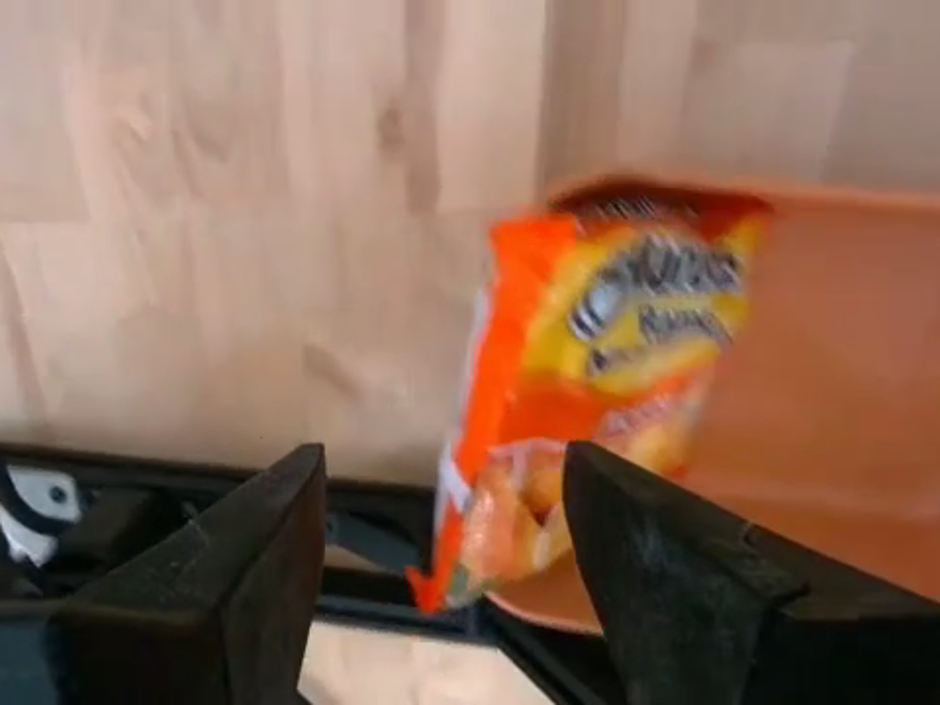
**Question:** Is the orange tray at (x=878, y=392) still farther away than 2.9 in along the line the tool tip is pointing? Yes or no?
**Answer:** Yes

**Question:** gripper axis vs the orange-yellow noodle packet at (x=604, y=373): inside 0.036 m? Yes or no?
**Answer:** No

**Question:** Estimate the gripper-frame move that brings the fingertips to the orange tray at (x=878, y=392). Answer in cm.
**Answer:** 17.6 to the right; 3.9 down; 12.6 forward

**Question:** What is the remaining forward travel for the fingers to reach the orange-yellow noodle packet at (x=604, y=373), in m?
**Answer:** 0.071

